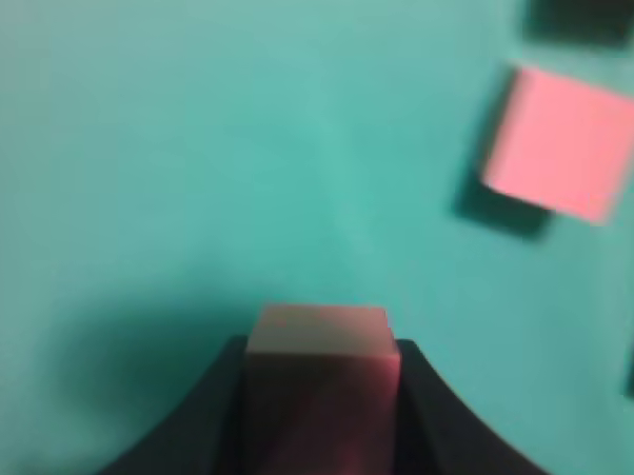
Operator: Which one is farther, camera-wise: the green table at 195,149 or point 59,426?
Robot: My answer is point 59,426.
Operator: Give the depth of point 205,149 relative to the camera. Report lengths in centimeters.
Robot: Estimated at 18.3 centimeters.
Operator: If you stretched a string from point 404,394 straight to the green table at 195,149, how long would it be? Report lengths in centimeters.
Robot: Roughly 12.3 centimeters.
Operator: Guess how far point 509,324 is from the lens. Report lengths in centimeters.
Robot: Around 18.9 centimeters.
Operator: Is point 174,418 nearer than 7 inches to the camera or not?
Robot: Yes.
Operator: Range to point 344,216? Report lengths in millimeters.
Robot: The depth is 186 millimeters.
